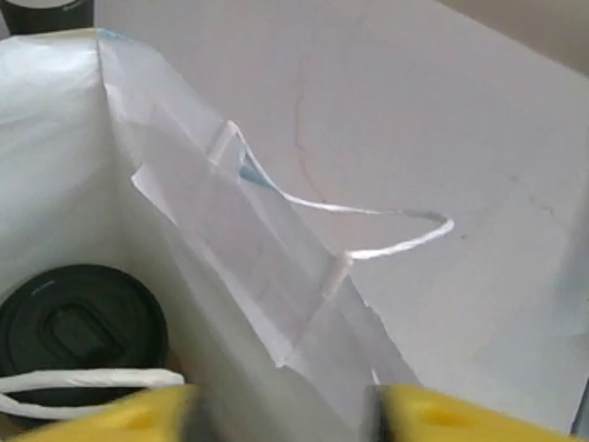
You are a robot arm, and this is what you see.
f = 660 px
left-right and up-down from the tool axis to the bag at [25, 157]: 10.8 centimeters left and 4.2 centimeters down.
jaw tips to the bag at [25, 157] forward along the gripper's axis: 18.1 centimeters.
